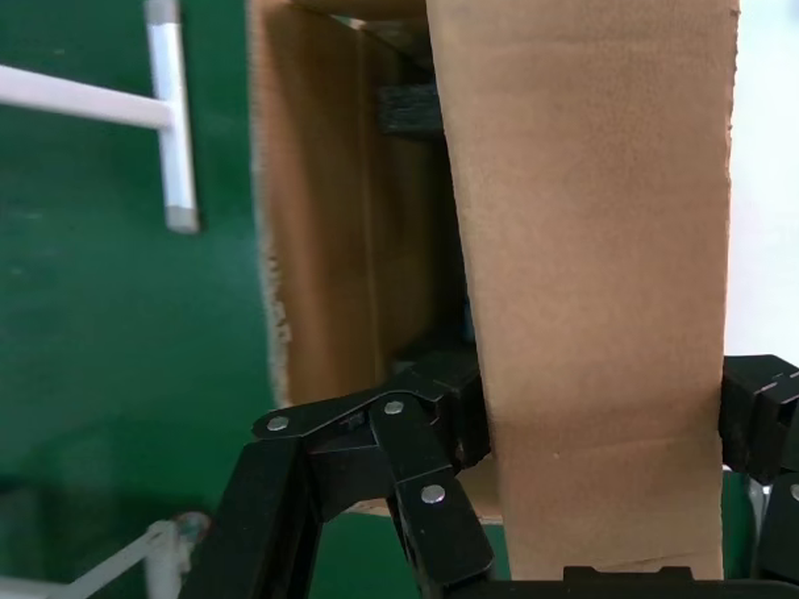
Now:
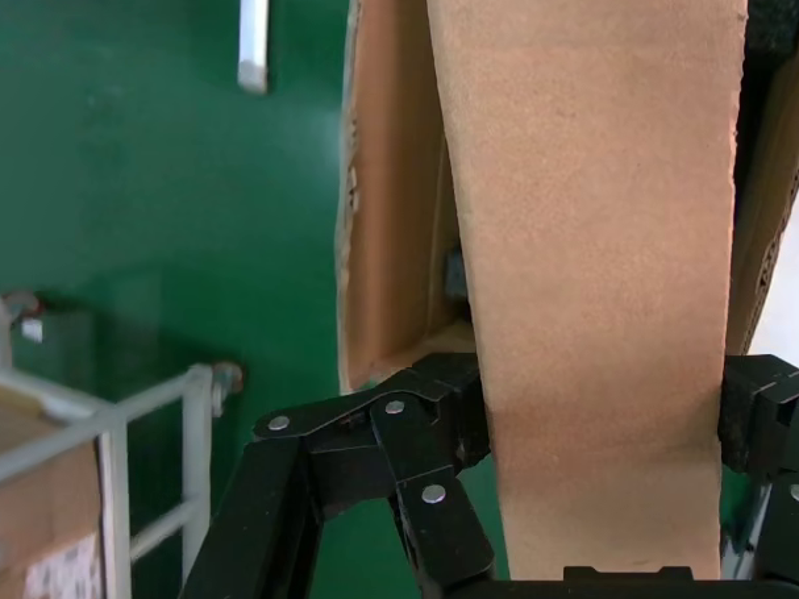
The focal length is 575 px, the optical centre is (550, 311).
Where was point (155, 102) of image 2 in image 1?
[86, 260]
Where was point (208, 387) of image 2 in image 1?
[172, 543]
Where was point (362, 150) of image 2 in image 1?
[287, 284]
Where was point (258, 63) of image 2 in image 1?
[187, 205]
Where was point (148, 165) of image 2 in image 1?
[84, 323]
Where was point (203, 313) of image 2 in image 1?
[159, 465]
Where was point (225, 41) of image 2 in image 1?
[152, 187]
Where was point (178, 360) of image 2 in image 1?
[137, 520]
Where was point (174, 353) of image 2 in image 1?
[132, 514]
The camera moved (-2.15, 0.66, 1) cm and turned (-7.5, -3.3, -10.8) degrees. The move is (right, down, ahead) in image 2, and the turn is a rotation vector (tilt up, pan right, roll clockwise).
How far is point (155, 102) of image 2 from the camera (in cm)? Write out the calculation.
In image 1: (86, 260)
Lens distortion: small
With the camera's turn undone = (86, 260) rotated by (7.5, 3.3, 10.8) degrees = (150, 104)
Shift in x = 150 - 155 = -5 px, too small to triangulate
Depth by eye ≈ 138.7 cm
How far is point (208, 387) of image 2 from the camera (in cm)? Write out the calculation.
In image 1: (172, 543)
Lens distortion: small
With the camera's turn undone = (172, 543) rotated by (7.5, 3.3, 10.8) degrees = (202, 388)
Shift in x = 202 - 208 = -6 px, too small to triangulate
Depth by eye ≈ 141.1 cm
